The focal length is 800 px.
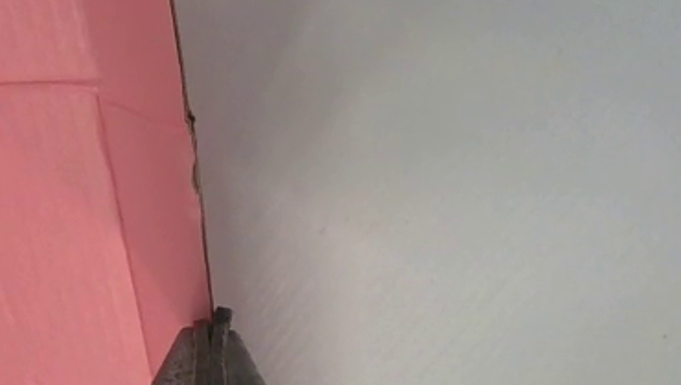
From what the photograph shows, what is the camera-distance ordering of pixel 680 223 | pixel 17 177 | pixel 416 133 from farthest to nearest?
pixel 680 223, pixel 416 133, pixel 17 177

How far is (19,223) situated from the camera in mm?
164

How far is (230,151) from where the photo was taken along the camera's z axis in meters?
0.175

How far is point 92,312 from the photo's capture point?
17.6 centimetres

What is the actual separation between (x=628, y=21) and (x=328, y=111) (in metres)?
0.066

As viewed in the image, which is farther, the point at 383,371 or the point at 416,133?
the point at 383,371

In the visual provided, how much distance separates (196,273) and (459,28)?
0.252ft

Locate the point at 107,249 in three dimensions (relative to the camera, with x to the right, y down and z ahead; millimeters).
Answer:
(-52, 13, 170)

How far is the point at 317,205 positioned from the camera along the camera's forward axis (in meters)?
0.186

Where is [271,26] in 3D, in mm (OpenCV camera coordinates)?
(-15, -34, 165)

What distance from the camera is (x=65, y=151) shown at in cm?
15.9

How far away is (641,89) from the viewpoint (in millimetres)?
191

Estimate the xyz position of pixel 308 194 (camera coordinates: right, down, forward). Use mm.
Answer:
(-8, 1, 185)

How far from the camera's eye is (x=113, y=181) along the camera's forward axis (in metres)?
0.163

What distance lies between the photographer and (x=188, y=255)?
0.173 meters

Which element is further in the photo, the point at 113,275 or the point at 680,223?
the point at 680,223

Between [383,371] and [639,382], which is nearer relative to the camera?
[383,371]

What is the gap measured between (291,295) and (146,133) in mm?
59

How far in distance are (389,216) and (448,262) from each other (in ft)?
0.071

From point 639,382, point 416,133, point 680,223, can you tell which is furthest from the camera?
point 639,382

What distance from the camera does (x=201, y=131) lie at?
0.171m

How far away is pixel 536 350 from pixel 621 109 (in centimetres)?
6.9

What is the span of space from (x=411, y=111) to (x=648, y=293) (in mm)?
89
